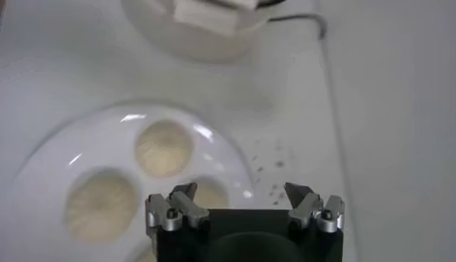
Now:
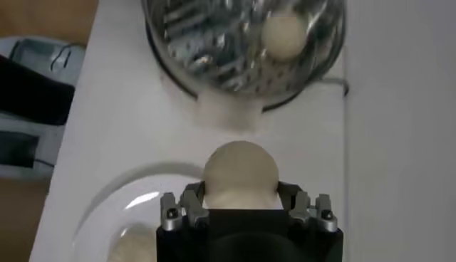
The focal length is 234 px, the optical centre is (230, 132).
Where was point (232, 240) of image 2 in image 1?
on the gripper
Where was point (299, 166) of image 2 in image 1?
[327, 77]
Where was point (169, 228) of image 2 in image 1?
on the gripper
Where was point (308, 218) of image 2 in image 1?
on the gripper
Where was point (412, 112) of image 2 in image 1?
out of view
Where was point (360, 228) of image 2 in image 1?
[410, 136]
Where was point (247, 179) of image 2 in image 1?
out of view
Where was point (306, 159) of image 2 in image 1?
[334, 69]
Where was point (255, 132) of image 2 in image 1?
[273, 38]
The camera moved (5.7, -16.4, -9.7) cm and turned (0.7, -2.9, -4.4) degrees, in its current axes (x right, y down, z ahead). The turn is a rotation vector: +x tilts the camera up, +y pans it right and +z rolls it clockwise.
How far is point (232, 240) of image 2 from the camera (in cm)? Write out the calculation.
In image 1: it moves with the camera, so can't triangulate
Estimated depth ≈ 13.0 cm
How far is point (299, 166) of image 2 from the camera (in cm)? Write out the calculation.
In image 1: (327, 77)
Lens distortion: small
With the camera's turn undone = (327, 77) rotated by (-0.7, 2.9, 4.4) degrees = (345, 87)
Shift in y = 87 − 166 = -79 px
Pixels from centre = 87 − 132 = -45 px
Depth = (focal length × move down − pixels from centre × move ahead) ÷ shift = (234 × (-16.4) − (-45) × (-9.7)) ÷ (-79) = (-3837.6 − 436.5) ÷ (-79) = -4274.1 ÷ (-79) = 54.1 cm
